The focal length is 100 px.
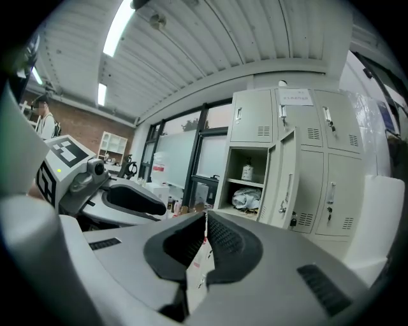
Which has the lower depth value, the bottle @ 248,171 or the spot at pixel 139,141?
The bottle @ 248,171.
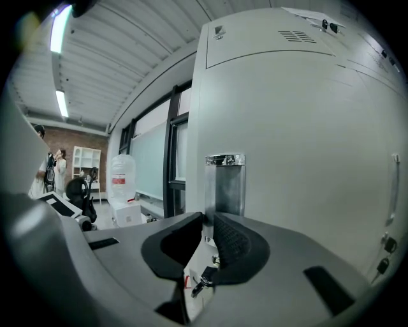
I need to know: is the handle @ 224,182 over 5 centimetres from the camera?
Yes.
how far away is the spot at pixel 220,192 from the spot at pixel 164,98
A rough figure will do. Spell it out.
Two hundred seven centimetres.
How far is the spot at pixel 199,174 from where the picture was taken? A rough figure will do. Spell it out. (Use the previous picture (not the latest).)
One hundred seventy-four centimetres.
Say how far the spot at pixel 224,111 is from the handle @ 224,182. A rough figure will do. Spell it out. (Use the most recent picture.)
Ten centimetres.
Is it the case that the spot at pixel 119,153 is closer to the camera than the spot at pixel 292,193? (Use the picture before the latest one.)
No.
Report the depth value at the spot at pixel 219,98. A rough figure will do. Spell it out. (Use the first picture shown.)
One hundred sixty-two centimetres.
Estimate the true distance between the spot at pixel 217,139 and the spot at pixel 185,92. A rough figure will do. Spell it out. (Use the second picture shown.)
One hundred seventy centimetres.
